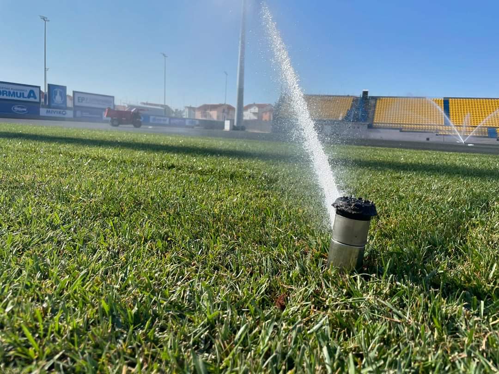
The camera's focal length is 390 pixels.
How wide is the pop-up sprinkler head at [350, 232], for grasping purposes? In cm, please. Return JSON. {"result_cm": 4.4}
The pop-up sprinkler head at [350, 232], length end to end? In cm, please. Return JSON. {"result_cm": 9.7}
i need the depth for the black sprinkler cap
In cm, please. Return JSON. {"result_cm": 51.3}
Find the distance between the pop-up sprinkler head at [350, 232] and the camera. In cm, please. Return JSON. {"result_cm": 51.8}
Measure the black sprinkler cap for me, longest side. In cm, please. Return JSON. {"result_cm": 5.9}
